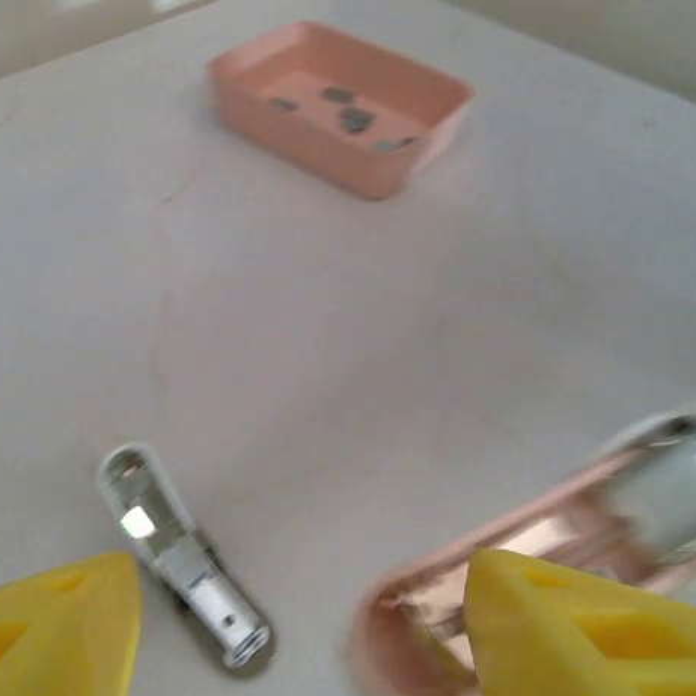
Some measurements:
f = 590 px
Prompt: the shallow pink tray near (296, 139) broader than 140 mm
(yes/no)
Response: yes

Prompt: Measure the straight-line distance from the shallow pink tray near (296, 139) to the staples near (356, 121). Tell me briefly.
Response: Straight line: 83 mm.

